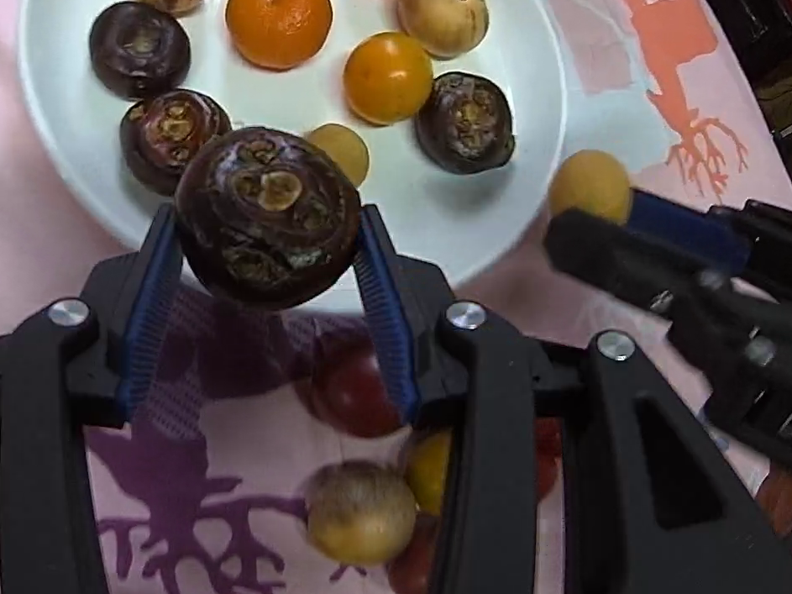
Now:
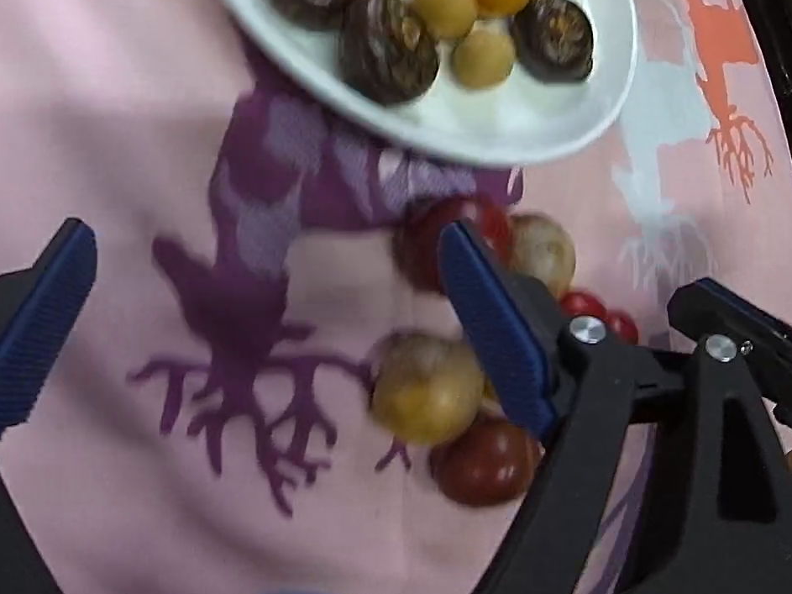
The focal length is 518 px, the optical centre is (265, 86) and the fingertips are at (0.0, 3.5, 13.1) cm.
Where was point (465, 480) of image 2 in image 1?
[414, 586]
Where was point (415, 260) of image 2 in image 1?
[328, 409]
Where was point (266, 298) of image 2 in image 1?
[188, 460]
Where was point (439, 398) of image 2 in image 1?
[367, 529]
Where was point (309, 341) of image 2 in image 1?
[237, 490]
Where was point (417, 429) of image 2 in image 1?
[349, 559]
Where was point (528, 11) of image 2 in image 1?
[431, 104]
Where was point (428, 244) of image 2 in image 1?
[337, 391]
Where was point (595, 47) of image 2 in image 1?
[514, 122]
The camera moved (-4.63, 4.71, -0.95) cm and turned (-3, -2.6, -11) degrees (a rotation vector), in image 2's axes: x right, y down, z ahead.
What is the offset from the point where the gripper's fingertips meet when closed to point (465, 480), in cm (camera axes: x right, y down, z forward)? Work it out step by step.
In image 1: (414, 586)
Lens distortion: too large to triangulate
Depth ~ 13.0 cm
Right of the camera ~ 6.9 cm
Down from the camera ~ 13.6 cm
From the fingertips = (right, down, depth) - fingertips = (6.9, 13.6, 13.0) - (0.0, 3.5, 13.1) = (6.9, 10.1, -0.1) cm
Between the fingers? no
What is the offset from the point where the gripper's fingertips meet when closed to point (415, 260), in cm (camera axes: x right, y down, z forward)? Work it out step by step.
In image 1: (328, 409)
Lens distortion: too large to triangulate
Depth ~ 16.9 cm
Right of the camera ~ 5.3 cm
Down from the camera ~ 6.1 cm
From the fingertips = (right, down, depth) - fingertips = (5.3, 6.1, 16.9) - (0.0, 3.5, 13.1) = (5.3, 2.6, 3.8) cm
Between the fingers? no
